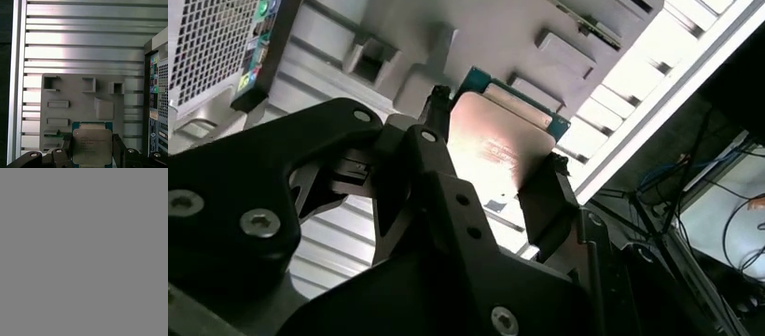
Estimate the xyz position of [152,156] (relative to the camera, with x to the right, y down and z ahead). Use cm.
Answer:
(5.2, 5.6, 10.5)

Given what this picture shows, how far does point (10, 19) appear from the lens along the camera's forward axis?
49.58 inches

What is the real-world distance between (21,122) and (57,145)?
11.4cm

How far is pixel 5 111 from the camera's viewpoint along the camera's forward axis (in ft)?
3.97

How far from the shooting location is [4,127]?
120.1 cm

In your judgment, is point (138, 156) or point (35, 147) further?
point (35, 147)

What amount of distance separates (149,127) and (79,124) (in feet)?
0.86

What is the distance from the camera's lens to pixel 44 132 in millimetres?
339

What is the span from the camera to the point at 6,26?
1.26 m

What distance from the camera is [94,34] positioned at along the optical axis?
14.94 inches

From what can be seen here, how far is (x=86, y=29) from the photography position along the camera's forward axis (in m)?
0.38

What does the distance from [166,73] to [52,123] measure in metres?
0.29

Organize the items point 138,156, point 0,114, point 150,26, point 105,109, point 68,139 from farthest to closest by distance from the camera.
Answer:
point 0,114 → point 150,26 → point 105,109 → point 68,139 → point 138,156

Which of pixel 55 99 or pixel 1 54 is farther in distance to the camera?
pixel 1 54

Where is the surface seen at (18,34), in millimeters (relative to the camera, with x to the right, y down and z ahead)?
(-180, -136, 381)

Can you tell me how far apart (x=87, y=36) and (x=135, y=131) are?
28.6 cm

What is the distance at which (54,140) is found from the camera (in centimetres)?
35.8

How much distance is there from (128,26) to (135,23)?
21 mm

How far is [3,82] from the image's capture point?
1.23 m

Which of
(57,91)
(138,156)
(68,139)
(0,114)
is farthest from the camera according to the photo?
(0,114)

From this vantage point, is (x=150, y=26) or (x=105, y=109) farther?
(x=150, y=26)

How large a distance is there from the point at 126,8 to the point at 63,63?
230 millimetres

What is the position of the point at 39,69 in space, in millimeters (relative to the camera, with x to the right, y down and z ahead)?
(-120, -38, 376)
